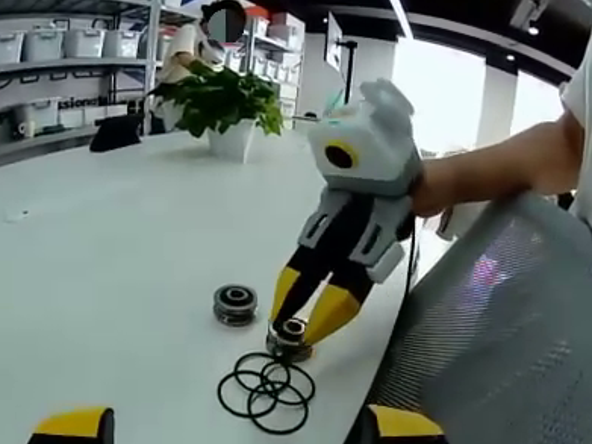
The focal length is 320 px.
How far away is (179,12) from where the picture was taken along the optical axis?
7.972ft

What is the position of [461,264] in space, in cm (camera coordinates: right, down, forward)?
(18.4, 4.0, 31.9)

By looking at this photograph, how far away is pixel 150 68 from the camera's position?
229.0 cm

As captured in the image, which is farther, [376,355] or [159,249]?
[159,249]

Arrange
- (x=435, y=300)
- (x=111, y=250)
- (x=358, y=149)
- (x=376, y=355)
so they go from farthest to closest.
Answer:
(x=111, y=250), (x=435, y=300), (x=376, y=355), (x=358, y=149)

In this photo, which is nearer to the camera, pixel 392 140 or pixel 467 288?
pixel 392 140

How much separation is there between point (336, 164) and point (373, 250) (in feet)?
0.229

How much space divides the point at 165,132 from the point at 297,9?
4.622 m

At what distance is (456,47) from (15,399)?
20.567 feet

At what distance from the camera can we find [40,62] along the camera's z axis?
4.743ft

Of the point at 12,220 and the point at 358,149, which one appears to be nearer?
the point at 358,149

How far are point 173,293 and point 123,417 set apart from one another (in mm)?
154

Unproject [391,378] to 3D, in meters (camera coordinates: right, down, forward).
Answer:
(0.094, 0.142, 0.266)

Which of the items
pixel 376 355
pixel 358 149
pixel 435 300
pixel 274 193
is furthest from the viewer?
pixel 274 193

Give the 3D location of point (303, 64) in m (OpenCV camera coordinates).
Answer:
(0.228, -2.999, 5.579)

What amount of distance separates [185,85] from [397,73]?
5.322 meters

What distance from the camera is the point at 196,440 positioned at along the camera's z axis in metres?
0.163

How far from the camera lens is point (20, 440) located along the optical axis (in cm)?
11.3

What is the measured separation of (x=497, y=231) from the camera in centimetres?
29.0

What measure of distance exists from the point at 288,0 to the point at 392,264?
5697 mm

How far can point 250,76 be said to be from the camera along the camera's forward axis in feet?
3.044

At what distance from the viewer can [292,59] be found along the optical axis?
4.769m

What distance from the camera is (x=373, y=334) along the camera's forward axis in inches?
11.66
